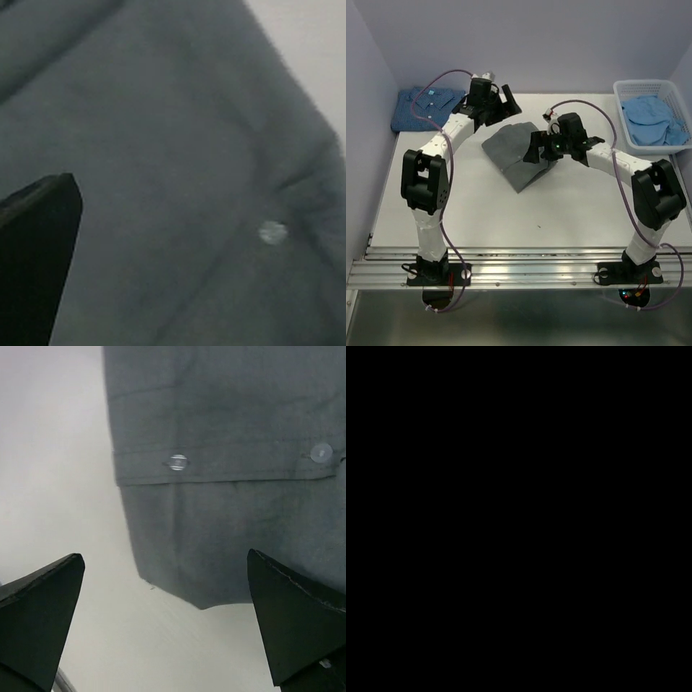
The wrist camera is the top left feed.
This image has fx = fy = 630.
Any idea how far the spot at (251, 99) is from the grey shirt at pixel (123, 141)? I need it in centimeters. Just about 7 centimetres.
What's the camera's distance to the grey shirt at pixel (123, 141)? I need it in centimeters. That's 29 centimetres.
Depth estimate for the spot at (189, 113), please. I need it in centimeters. Approximately 31 centimetres.
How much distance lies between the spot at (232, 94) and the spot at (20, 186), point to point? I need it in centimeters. Around 11 centimetres, point to point.
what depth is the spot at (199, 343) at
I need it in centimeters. Maybe 32 centimetres.
